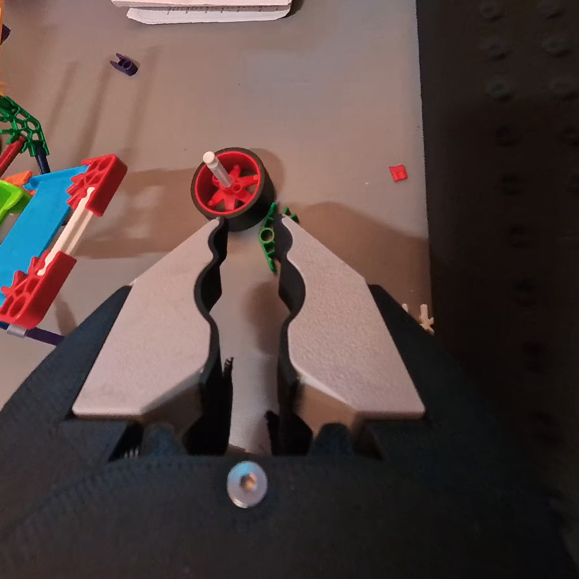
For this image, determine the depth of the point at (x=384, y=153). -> 17.6cm
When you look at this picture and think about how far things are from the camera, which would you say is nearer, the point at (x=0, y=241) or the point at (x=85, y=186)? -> the point at (x=85, y=186)
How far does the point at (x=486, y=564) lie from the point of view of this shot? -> 4.9cm
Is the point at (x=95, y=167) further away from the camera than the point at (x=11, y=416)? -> yes
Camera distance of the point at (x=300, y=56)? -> 19.7cm
